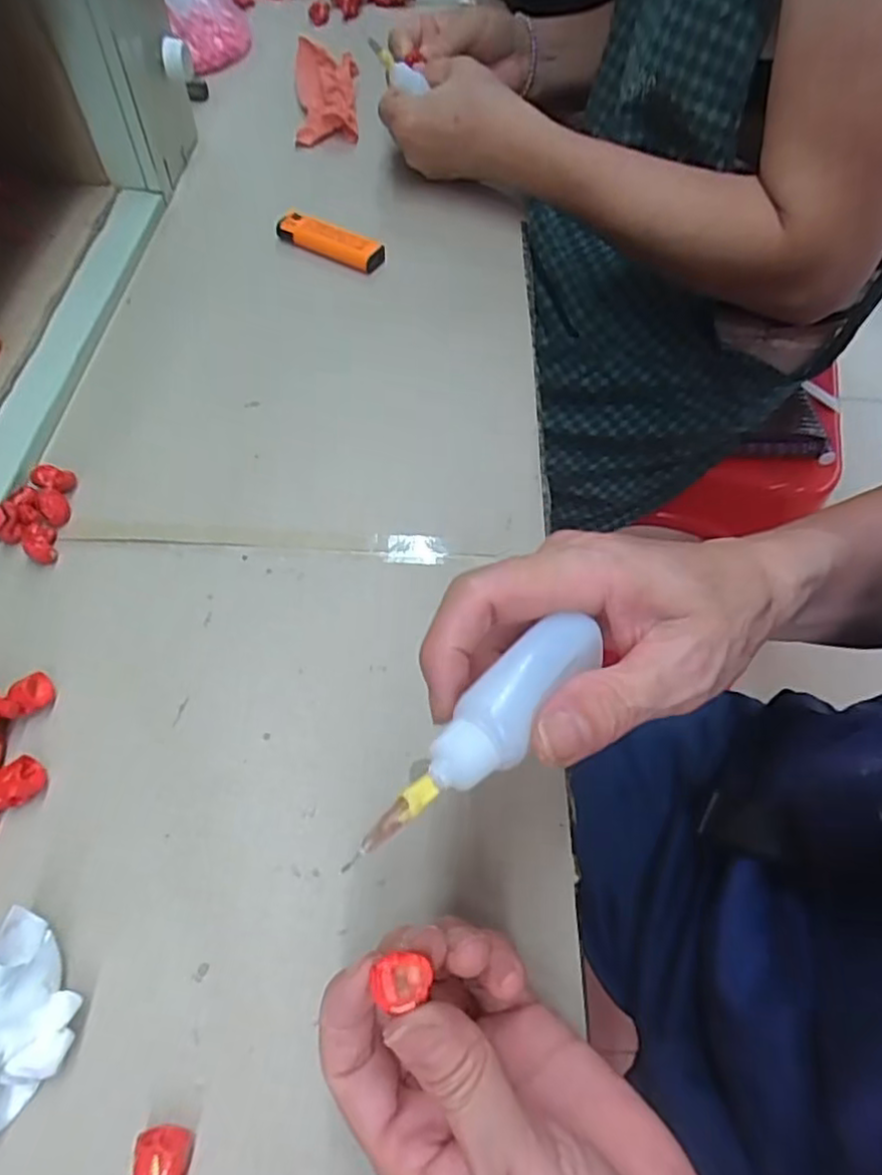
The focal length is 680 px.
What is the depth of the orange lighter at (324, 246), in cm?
48.2
